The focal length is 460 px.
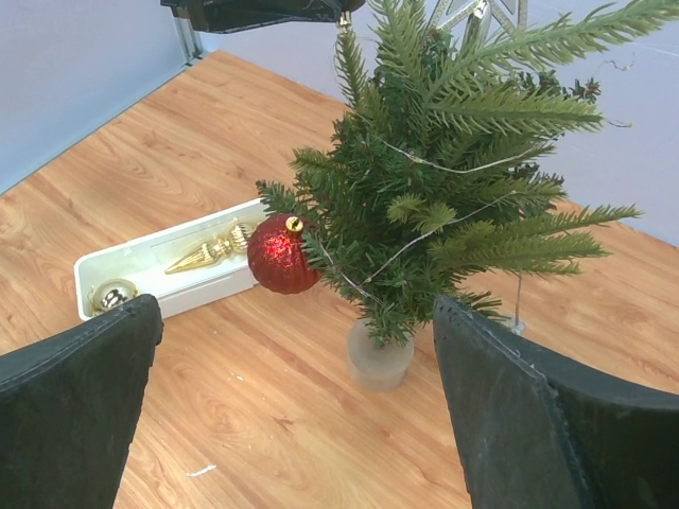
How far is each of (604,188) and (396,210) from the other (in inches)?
21.39

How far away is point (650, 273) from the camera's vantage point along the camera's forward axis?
24.42 inches

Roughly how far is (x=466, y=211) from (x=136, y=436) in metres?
0.433

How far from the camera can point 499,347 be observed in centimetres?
9.9

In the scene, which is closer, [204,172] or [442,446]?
[442,446]

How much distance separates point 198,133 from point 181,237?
10.59 inches

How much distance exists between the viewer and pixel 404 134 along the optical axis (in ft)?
0.853

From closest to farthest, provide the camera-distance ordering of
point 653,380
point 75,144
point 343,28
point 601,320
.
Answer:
point 343,28
point 653,380
point 601,320
point 75,144

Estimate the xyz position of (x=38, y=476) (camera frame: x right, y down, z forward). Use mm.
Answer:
(-57, 42, 82)

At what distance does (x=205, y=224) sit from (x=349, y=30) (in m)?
0.379

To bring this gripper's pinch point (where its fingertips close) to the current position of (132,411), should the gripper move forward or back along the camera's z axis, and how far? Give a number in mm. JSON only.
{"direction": "back", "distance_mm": 26}

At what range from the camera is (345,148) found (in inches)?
11.25

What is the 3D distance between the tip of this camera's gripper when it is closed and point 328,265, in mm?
124

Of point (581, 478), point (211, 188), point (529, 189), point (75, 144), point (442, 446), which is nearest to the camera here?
point (581, 478)

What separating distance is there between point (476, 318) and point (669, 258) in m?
0.658

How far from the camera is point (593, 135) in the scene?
608 mm

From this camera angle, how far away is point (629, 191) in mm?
630

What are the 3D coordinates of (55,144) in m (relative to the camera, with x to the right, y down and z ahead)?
(-0.530, -0.205, 0.811)

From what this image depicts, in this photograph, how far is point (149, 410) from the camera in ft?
1.665

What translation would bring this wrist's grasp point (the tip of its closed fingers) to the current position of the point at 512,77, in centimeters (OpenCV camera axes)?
(8.2, -8.6, 3.1)

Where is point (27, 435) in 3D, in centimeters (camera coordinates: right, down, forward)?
(-5.6, 3.3, 7.8)

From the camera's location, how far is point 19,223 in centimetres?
66.4

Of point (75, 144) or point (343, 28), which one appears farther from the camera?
point (75, 144)

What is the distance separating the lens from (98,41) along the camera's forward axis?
0.788m

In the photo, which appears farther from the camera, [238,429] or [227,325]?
[227,325]

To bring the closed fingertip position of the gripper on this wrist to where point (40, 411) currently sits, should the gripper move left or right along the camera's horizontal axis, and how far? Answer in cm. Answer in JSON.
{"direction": "left", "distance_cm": 4.1}

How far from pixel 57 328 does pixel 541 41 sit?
24.31 inches
